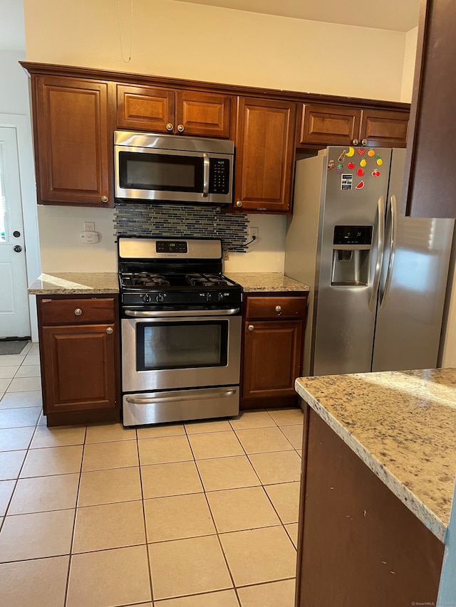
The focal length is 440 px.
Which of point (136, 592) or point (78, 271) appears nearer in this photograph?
point (136, 592)

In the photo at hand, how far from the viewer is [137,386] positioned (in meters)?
2.80

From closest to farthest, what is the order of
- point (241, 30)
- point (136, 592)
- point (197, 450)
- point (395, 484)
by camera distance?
point (395, 484)
point (136, 592)
point (197, 450)
point (241, 30)

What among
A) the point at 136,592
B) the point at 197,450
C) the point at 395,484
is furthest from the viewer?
the point at 197,450

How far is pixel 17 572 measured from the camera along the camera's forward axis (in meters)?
1.70

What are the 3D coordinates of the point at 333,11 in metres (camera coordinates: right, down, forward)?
(0.73, -2.03, 3.07)

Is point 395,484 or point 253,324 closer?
point 395,484

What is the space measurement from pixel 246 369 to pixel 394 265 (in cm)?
119

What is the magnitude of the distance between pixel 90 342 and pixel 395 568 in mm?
2217

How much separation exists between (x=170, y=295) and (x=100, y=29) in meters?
1.83

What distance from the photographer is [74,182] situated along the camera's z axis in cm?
279

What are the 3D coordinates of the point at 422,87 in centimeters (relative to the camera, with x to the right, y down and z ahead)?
(34, -37, 77)

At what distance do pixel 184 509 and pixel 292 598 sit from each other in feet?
2.15

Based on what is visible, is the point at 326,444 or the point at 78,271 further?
the point at 78,271

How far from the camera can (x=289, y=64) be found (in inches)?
128

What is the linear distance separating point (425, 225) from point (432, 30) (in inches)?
90.8

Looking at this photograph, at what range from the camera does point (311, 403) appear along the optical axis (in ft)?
3.77

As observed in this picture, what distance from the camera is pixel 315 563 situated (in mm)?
1171

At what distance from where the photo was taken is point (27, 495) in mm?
2152

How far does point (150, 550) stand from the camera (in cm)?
184

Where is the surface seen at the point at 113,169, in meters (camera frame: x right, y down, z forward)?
(-0.73, -0.85, 2.82)

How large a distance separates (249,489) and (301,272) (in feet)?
5.01

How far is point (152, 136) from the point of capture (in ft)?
9.16
